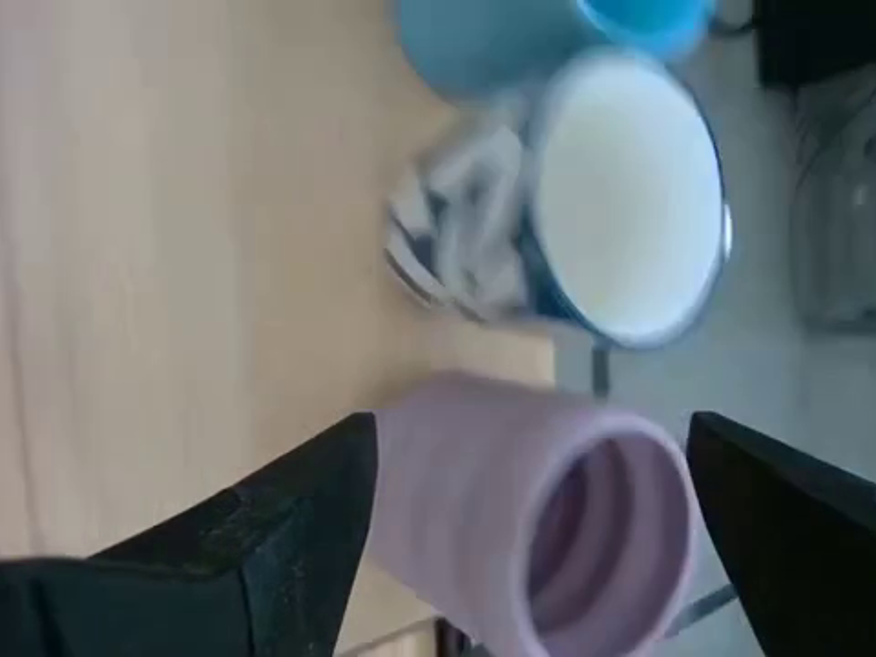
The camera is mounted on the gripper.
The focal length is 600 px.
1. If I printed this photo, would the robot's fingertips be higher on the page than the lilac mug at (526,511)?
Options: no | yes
yes
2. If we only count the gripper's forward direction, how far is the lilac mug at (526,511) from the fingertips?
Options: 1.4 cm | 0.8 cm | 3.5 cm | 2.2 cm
3.5 cm
